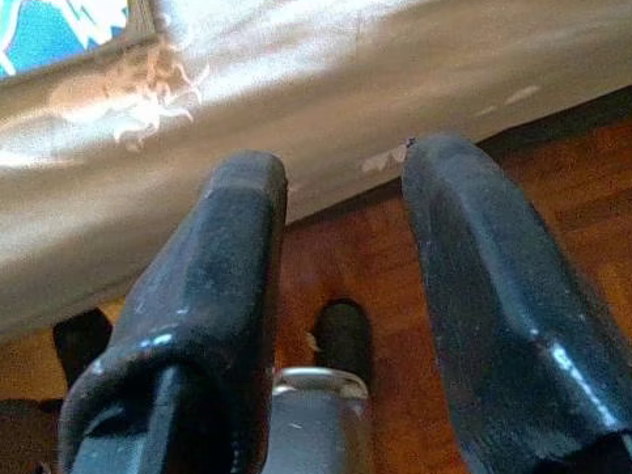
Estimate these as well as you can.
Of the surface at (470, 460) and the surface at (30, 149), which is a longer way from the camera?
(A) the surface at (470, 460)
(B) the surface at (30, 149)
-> (B) the surface at (30, 149)
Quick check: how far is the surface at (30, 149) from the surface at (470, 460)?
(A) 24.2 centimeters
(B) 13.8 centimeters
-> (A) 24.2 centimeters
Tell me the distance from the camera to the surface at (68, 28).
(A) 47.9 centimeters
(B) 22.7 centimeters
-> (B) 22.7 centimeters
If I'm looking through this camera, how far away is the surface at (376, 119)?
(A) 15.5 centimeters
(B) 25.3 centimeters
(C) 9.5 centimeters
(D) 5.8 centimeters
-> (B) 25.3 centimeters
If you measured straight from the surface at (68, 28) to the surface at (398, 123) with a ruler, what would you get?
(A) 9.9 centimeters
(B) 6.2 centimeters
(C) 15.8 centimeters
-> (C) 15.8 centimeters
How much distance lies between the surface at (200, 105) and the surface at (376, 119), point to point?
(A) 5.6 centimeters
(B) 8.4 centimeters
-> (B) 8.4 centimeters
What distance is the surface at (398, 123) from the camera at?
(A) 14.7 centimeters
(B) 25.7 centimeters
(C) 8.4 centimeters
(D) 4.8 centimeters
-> (B) 25.7 centimeters
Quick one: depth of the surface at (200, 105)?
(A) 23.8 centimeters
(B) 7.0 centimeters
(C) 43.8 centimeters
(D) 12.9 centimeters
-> (A) 23.8 centimeters
